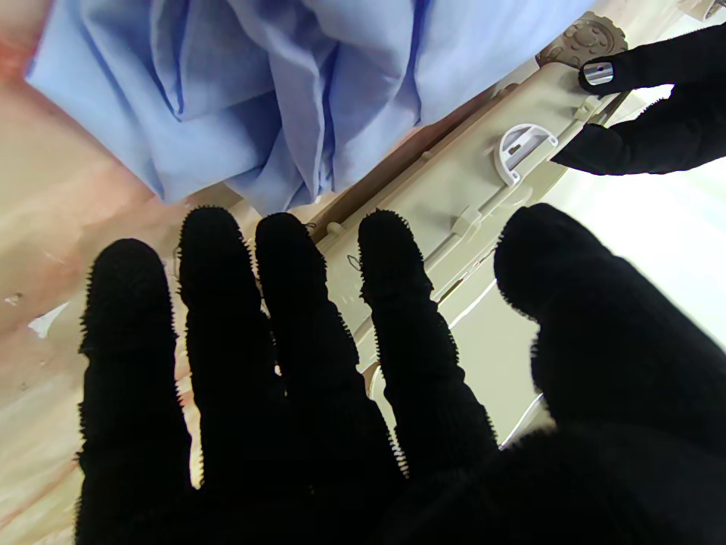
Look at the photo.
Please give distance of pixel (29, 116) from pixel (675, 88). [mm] 307
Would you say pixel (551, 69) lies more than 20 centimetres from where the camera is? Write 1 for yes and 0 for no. 1
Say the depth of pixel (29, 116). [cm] 9.5
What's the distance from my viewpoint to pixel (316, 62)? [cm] 8.8
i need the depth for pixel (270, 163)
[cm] 13.1
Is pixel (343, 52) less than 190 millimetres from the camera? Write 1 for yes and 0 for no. 1
